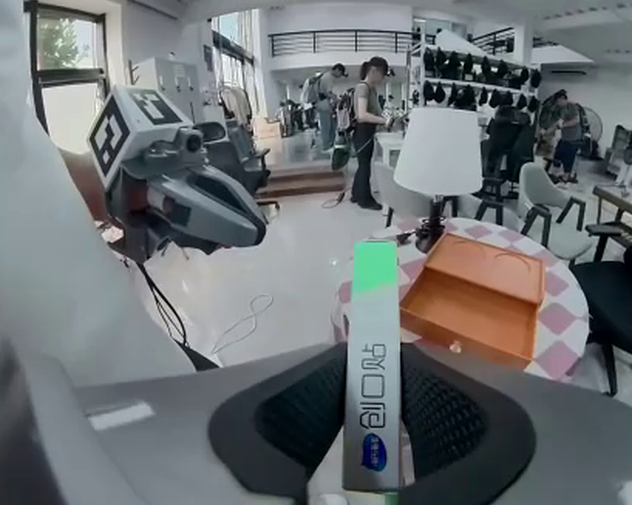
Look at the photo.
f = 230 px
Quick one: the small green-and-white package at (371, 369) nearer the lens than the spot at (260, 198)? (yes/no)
Yes
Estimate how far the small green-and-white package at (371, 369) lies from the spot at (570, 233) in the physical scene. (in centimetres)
Around 167.0 centimetres, point to point.
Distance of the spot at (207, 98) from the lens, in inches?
Maybe 134.3 inches.
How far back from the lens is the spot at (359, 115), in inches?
It's 89.4 inches away.
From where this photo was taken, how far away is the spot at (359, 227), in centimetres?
It's 226.6 centimetres away.
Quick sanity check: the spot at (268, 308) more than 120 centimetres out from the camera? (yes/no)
Yes
